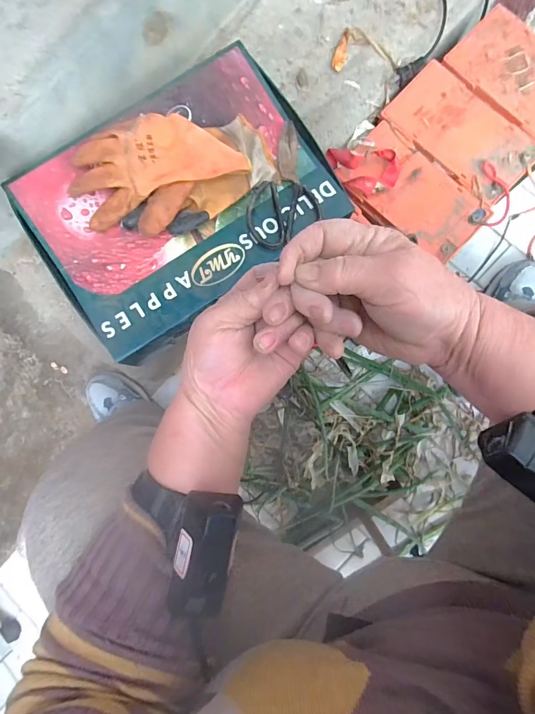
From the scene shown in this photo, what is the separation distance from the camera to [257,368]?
26.1cm

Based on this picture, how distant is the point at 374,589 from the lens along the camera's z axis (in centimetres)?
29.1

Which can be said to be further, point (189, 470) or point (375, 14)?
point (375, 14)

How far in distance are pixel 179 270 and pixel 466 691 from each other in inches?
18.04

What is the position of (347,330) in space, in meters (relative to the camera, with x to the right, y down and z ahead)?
(0.050, -0.017, 0.233)

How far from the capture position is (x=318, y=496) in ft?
2.26

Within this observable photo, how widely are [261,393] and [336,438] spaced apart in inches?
18.29

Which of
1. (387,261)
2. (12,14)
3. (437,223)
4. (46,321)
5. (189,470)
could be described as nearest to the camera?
(387,261)

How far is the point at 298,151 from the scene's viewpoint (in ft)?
1.62

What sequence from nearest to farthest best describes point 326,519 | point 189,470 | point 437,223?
1. point 189,470
2. point 437,223
3. point 326,519

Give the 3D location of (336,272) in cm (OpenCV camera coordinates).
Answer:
(4.1, -5.0, 22.0)

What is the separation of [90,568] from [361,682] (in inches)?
6.72

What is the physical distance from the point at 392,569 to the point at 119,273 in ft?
1.47

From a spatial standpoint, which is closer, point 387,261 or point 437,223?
point 387,261

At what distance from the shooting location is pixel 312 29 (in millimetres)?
563

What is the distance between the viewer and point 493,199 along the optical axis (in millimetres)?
549

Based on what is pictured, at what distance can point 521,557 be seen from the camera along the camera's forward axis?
294mm

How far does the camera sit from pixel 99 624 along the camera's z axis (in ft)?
0.71

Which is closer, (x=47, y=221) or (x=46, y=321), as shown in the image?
(x=47, y=221)

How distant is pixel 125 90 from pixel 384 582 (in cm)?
67.5

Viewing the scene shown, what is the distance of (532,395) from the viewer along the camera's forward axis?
0.21 m

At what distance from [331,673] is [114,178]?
509mm

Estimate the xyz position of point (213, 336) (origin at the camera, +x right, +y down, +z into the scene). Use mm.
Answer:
(-36, -14, 245)
